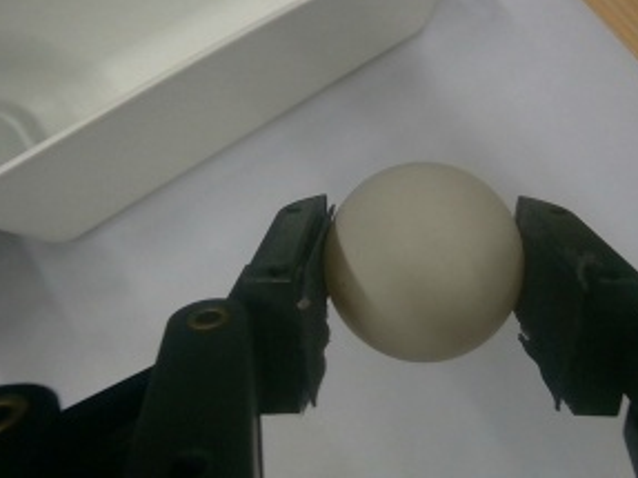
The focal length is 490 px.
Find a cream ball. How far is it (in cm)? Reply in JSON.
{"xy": [425, 263], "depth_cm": 8.7}
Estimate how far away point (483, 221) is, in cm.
9.3
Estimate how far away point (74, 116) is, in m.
0.28
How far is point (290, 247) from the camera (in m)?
0.09
